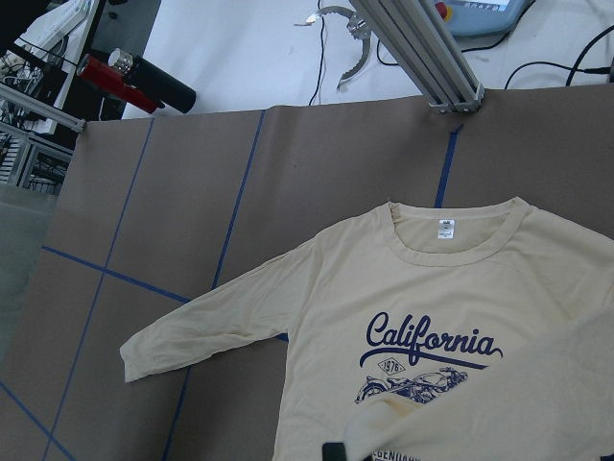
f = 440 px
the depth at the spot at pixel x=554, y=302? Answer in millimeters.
Approximately 485 mm.
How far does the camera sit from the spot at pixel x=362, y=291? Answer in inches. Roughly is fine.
It's 25 in away.
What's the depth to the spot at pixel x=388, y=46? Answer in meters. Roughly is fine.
Roughly 0.51 m.
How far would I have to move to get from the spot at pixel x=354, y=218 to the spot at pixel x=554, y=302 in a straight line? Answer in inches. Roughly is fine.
About 12 in apart.
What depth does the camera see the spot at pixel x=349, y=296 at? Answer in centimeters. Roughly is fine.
Estimated at 64 cm.
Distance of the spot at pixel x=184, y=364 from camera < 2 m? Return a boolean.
true
